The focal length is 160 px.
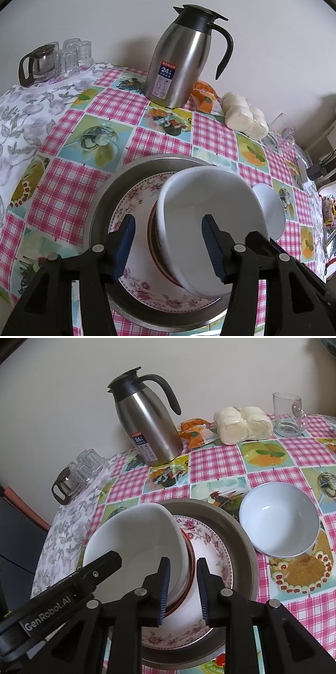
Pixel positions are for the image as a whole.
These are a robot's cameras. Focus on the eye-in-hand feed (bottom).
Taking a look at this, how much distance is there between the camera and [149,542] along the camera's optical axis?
17.7cm

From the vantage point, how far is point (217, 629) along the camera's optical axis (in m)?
0.118

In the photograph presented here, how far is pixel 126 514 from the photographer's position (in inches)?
6.61

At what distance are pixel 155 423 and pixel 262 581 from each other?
15.54 inches

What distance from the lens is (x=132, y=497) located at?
40.2cm

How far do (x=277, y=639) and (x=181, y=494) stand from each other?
31.0 centimetres

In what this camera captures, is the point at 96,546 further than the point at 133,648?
Yes

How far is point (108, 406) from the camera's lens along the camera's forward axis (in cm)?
49.3

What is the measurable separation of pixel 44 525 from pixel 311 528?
1859 millimetres

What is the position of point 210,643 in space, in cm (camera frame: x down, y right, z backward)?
(13.7, 4.0, -11.0)

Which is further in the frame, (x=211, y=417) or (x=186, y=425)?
(x=211, y=417)

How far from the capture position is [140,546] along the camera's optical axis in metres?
0.181

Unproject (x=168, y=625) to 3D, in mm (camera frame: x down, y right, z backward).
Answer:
(148, -3, -156)

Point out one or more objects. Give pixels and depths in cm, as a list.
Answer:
- home dining counter (307, 451): 25.4 cm

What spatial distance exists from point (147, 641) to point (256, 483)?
316mm

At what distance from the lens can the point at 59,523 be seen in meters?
0.542

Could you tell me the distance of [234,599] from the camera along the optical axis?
62 mm

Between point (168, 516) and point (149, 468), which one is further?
point (149, 468)
